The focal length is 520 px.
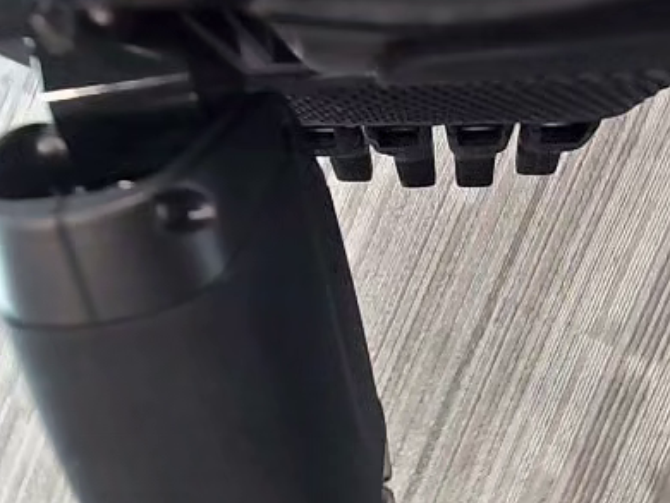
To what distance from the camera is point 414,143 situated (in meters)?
0.117

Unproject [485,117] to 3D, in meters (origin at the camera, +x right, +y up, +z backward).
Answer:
(0.026, 0.023, -0.086)

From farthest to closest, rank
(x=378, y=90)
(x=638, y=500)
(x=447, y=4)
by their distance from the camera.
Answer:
(x=638, y=500) > (x=378, y=90) > (x=447, y=4)

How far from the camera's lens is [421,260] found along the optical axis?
0.660 m

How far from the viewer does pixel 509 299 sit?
0.599 m

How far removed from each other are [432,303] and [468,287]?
0.051 metres

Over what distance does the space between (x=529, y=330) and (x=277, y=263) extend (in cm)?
57.9

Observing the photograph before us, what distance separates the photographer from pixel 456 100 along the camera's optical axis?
7.8cm

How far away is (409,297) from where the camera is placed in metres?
0.660

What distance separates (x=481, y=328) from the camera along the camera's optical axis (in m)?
0.610

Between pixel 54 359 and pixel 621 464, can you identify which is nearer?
pixel 54 359

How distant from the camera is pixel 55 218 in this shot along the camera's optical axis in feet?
0.173

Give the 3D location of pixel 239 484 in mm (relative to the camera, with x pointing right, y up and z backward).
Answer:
(-11, -27, -62)

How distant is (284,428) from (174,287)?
0.071 feet

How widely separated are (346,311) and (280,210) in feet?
0.067

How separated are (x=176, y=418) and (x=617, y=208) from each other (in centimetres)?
60.6

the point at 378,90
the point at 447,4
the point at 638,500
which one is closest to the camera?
the point at 447,4

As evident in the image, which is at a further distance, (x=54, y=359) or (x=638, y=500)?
(x=638, y=500)

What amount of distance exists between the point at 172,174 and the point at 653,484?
622 millimetres

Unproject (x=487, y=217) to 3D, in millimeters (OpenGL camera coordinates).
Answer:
(190, 43, -627)

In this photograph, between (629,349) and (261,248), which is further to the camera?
(629,349)

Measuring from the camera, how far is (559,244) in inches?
22.87

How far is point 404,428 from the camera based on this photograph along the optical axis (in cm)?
63.8
